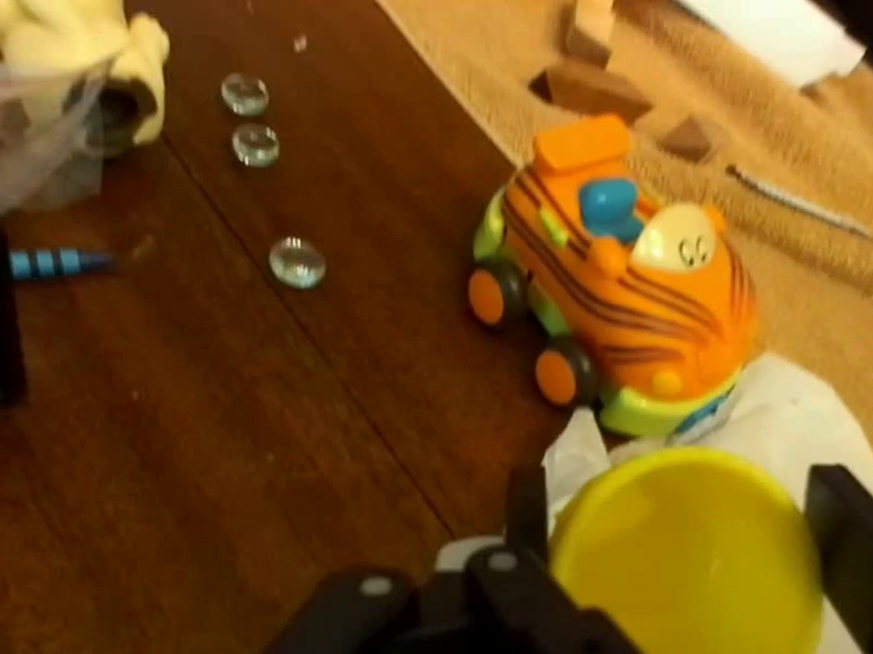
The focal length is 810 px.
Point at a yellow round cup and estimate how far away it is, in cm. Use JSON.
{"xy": [696, 589], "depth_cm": 16.2}
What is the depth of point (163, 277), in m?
0.289
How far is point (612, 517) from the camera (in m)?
0.161
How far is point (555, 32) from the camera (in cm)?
48.8
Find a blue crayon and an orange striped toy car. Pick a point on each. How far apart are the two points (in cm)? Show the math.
Blue crayon: at (56, 264), depth ≈ 26.8 cm
Orange striped toy car: at (632, 299), depth ≈ 28.9 cm
Difference in the image plane ≈ 19.3 cm
Depth difference = 28.9 − 26.8 = 2.1 cm
Total distance = √(difference in the image plane² + depth difference²) = √(19.3² + 2.1²) = 19.4 cm
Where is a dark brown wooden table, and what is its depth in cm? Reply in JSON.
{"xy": [261, 477], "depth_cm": 25.6}
